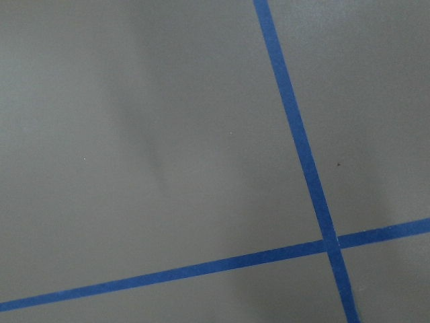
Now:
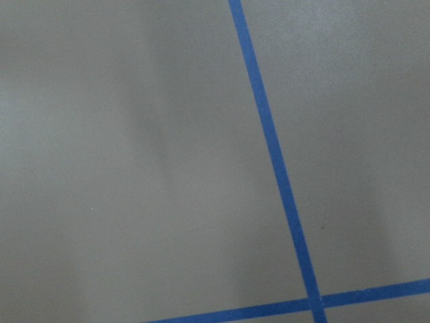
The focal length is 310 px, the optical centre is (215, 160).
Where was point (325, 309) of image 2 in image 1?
[342, 250]
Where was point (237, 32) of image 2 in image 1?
out of view
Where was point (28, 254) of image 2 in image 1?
[19, 210]
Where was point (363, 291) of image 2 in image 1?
[384, 228]
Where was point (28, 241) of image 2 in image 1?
[18, 197]
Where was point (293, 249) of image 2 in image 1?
[307, 188]
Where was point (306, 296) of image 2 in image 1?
[321, 237]
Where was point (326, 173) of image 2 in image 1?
[344, 102]
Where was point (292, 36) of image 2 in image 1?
out of view
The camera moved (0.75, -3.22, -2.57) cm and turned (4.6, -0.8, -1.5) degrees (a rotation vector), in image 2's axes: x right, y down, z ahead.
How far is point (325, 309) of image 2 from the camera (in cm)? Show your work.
In image 1: (342, 250)
Lens distortion: small
Corrected for the turn = (342, 250) rotated by (-4.6, 0.8, 1.5) degrees = (348, 282)
Disparity in y = 282 - 309 = -27 px
Pixels from centre = 282 - 160 = 122 px
Depth = (focal length * move down - pixels from centre * move ahead) / disparity = (310 * (-3.22) - 122 * (-2.57)) / (-27) = (-998.2 - (-313.54)) / (-27) = -684.66 / (-27) = 25.4 cm
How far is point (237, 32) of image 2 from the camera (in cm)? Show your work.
In image 1: out of view, so can't triangulate
Depth by eye: about 27.4 cm
